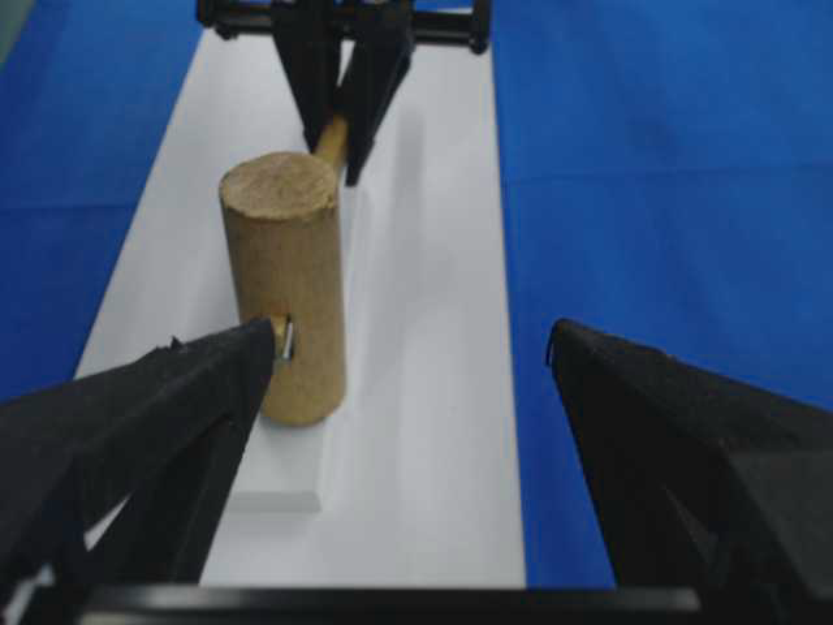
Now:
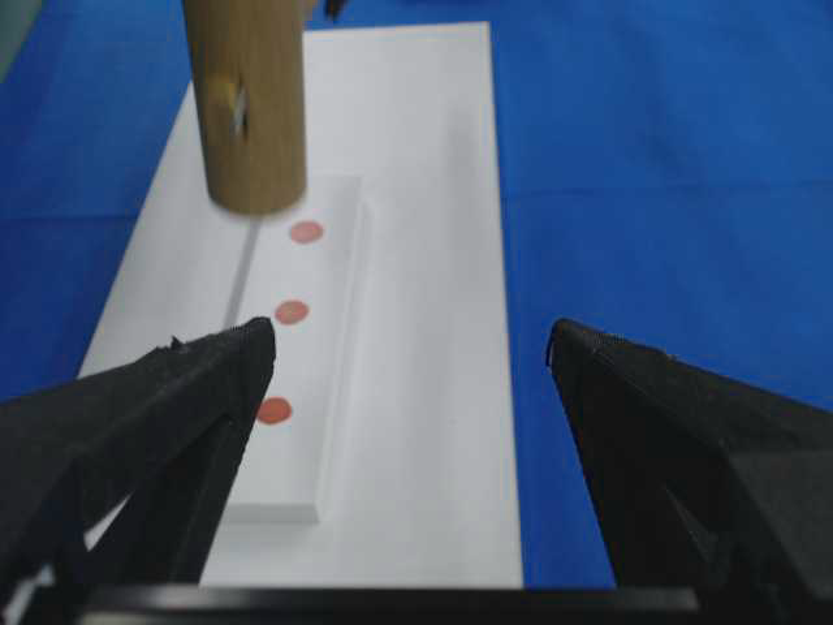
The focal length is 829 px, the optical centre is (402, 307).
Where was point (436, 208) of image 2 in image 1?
[436, 197]
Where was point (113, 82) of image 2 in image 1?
[111, 71]
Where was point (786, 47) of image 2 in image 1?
[787, 32]
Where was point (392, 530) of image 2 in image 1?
[394, 519]
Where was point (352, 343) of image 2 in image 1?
[352, 332]
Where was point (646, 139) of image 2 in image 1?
[646, 126]
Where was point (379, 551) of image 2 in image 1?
[381, 539]
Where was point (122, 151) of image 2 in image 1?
[121, 140]
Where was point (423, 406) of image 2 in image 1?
[424, 395]
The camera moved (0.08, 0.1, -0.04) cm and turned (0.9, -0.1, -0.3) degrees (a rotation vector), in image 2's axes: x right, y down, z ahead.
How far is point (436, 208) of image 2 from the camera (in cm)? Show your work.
Same point in image 1: (436, 197)
Lens distortion: small
With the camera's turn undone = (436, 197) rotated by (-0.9, 0.1, 0.3) degrees = (438, 210)
Disparity in x = 438 - 436 = 2 px, too small to triangulate
Estimated depth ≈ 51.3 cm
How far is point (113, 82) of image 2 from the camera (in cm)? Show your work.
Same point in image 1: (111, 71)
Lens distortion: small
With the camera's turn undone = (111, 71) rotated by (-0.9, 0.1, 0.3) degrees = (115, 84)
Disparity in x = 115 - 113 = 2 px, too small to triangulate
Estimated depth ≈ 63.9 cm
